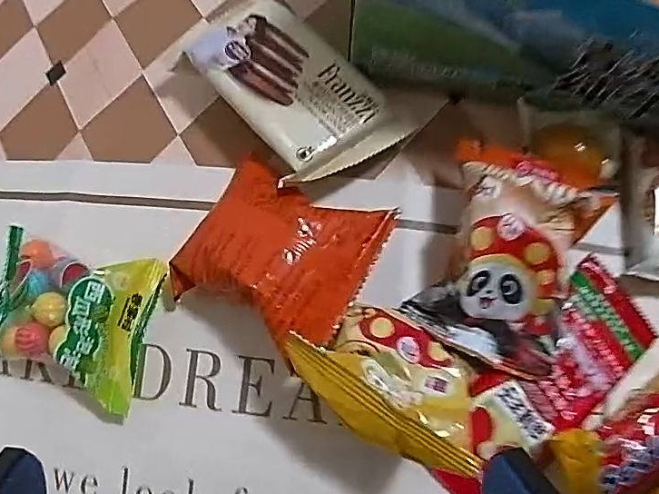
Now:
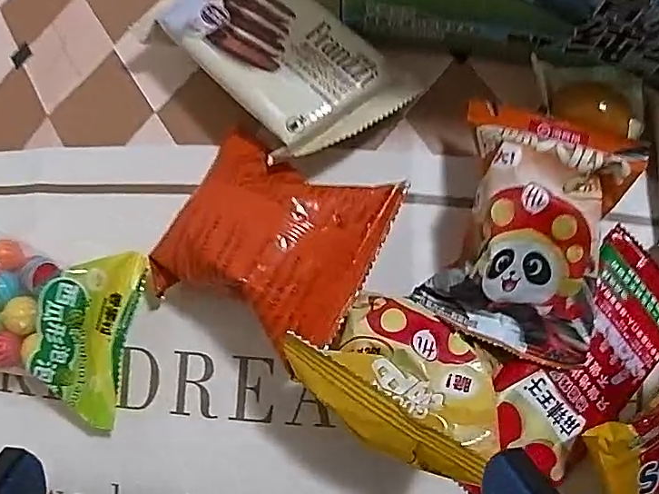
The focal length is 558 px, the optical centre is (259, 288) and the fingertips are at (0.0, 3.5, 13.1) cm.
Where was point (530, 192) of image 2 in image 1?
[506, 221]
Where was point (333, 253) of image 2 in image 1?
[332, 268]
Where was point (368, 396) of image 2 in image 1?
[359, 390]
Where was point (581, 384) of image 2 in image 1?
[548, 394]
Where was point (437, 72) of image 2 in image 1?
[432, 111]
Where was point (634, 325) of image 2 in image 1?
[601, 344]
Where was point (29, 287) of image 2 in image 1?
[59, 284]
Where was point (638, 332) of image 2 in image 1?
[604, 351]
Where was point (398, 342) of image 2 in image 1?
[385, 346]
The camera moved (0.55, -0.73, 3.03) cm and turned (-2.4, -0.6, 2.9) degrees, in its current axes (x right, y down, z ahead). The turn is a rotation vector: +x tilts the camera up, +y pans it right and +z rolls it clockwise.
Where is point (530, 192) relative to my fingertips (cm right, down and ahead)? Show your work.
Match in image 1: (506, 221)
Lens distortion: too large to triangulate
Estimated depth ≈ 19.6 cm
Right of the camera ≈ 10.5 cm
Down from the camera ≈ -3.7 cm
From the fingertips = (right, down, depth) − fingertips = (10.5, -3.7, 19.6) − (0.0, 3.5, 13.1) = (10.5, -7.2, 6.5) cm
Would the fingertips close on that exact spot? no
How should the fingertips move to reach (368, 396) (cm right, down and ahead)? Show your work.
Match in image 1: (359, 390)
Lens distortion: small
Without the rotation = (359, 390) rotated by (2.4, 0.6, -2.9) degrees = (369, 361)
Shift in y = 361 − 396 = -35 px
Pixels from centre = 361 − 288 = 73 px
Depth = (focal length × move down − pixels from centre × move ahead) ÷ shift = (558 × (-0.73) − 73 × 3.03) ÷ (-35) = (-407.34 − 221.19) ÷ (-35) = -628.53 ÷ (-35) = 18.0 cm
Right of the camera ≈ 3.6 cm
Down from the camera ≈ 3.6 cm
From the fingertips = (right, down, depth) − fingertips = (3.6, 3.6, 18.0) − (0.0, 3.5, 13.1) = (3.6, 0.1, 4.9) cm
Would the fingertips close on that exact spot? no
